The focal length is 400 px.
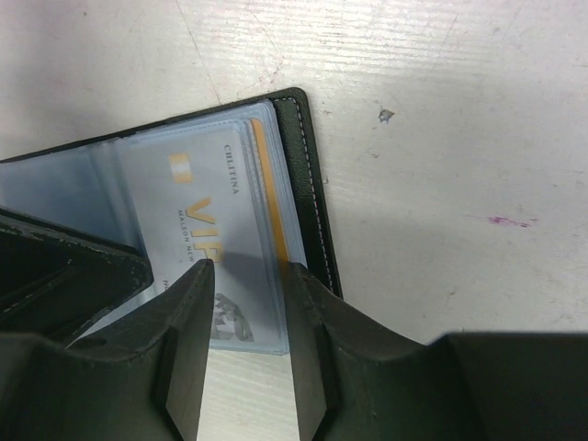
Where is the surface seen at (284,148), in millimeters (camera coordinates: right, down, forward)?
(-4, -27, 148)

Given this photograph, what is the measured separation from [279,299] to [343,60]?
92 mm

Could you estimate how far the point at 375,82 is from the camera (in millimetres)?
140

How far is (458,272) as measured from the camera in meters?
0.153

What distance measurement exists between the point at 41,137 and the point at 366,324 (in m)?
0.171

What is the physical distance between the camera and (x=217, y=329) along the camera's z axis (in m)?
0.170

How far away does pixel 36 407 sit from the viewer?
0.032 metres

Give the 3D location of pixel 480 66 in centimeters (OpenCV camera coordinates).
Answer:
(5.9, -4.9, 13.2)

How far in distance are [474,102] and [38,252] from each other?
155mm

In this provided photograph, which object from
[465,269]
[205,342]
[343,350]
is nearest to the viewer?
[343,350]

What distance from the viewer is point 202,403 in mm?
199

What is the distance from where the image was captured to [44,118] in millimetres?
172

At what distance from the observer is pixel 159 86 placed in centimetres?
15.6

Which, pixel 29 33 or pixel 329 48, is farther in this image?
pixel 29 33

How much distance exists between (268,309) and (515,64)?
0.120m

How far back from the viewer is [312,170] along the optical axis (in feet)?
0.491

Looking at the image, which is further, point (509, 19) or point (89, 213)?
point (89, 213)

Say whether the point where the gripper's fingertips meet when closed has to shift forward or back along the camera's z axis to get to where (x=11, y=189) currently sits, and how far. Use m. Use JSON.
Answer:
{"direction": "forward", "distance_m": 0.031}

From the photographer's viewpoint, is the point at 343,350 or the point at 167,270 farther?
the point at 167,270

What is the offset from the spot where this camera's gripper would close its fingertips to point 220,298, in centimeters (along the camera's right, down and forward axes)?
(-1.3, 1.4, 1.6)

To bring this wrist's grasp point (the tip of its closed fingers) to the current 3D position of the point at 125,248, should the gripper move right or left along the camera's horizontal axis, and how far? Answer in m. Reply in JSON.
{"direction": "left", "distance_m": 0.054}

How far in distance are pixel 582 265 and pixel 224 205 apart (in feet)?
0.412

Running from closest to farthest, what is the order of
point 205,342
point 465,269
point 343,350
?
1. point 343,350
2. point 205,342
3. point 465,269

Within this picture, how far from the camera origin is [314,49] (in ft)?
0.461

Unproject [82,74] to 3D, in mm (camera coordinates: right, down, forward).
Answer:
(-91, -62, 162)

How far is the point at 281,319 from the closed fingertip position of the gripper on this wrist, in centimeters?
2.9

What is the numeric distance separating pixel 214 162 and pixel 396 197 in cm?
6.8
